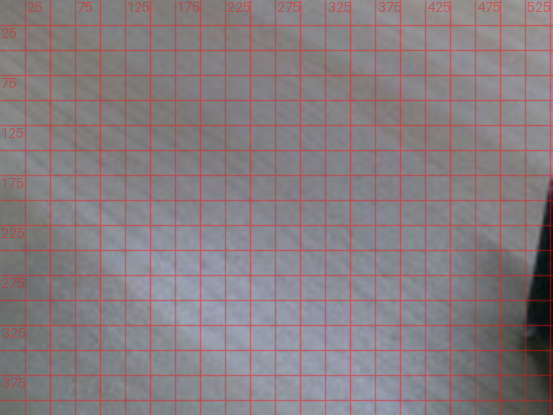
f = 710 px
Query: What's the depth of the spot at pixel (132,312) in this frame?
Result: 0.108 metres.
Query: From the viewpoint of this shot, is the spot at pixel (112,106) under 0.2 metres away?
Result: Yes.
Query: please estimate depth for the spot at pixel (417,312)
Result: 0.113 metres.
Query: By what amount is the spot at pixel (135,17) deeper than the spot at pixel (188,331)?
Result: 0.026 metres.
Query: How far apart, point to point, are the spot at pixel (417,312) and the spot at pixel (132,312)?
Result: 0.044 metres.
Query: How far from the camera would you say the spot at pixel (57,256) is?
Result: 0.110 metres.
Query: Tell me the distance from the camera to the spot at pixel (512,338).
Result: 0.114 metres.
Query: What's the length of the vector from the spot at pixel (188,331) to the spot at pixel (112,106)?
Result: 0.043 metres.
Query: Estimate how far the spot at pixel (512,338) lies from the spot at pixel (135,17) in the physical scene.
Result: 0.086 metres.
